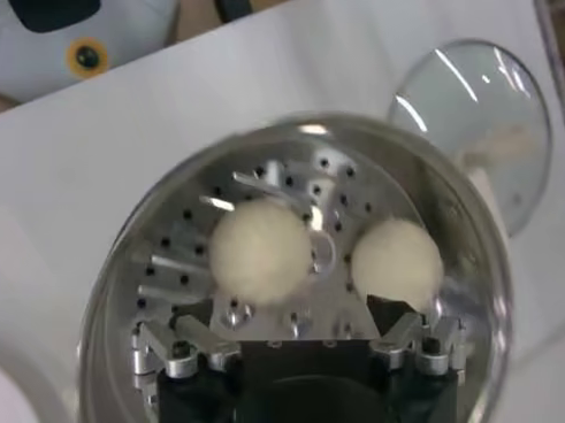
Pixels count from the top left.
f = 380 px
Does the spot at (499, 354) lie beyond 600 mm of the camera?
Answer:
No
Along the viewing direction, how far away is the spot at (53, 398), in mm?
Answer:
Around 384 mm.
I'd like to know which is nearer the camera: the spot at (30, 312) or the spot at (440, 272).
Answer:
The spot at (440, 272) is the nearer one.
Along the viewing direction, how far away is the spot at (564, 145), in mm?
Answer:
It's about 597 mm away.
